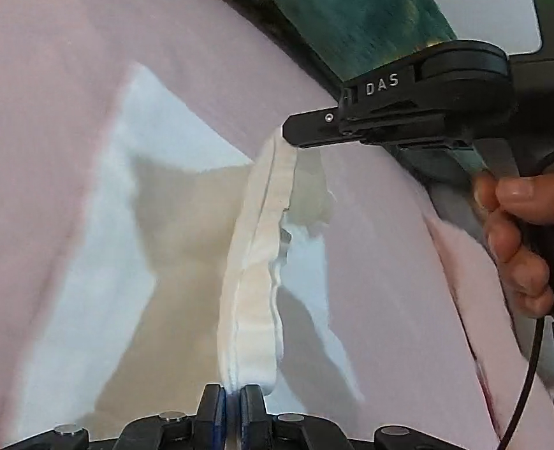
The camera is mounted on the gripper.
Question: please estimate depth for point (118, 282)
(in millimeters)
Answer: 217 mm

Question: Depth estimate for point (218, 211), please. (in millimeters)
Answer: 328 mm

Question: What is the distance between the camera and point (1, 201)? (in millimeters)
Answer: 181 mm

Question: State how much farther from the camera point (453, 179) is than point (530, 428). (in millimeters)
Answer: 538 mm

